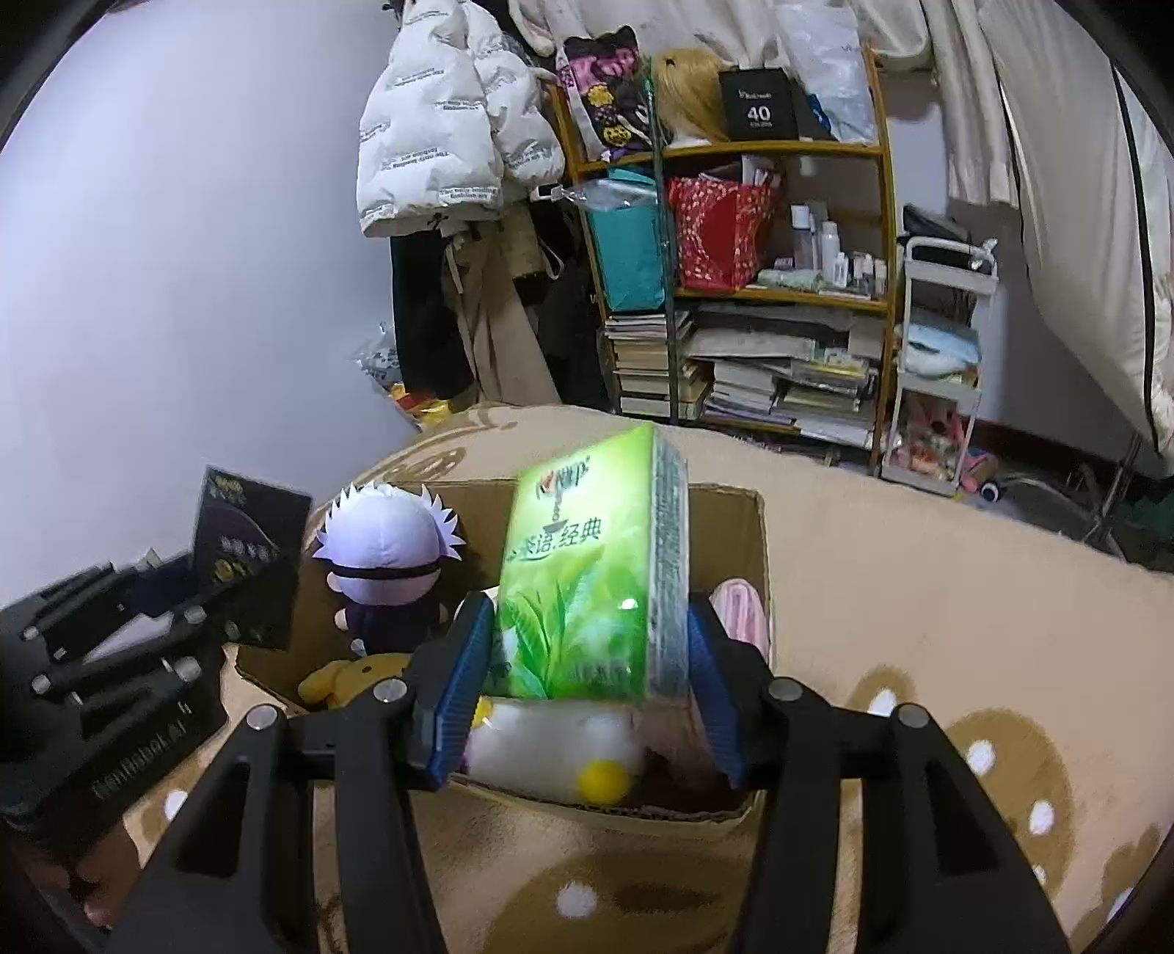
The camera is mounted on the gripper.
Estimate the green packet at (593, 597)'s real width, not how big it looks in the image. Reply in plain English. 4.9 cm or so.
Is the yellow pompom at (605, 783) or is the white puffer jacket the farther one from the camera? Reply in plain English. I'd go with the white puffer jacket.
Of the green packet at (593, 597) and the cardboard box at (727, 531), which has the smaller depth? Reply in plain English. That would be the green packet.
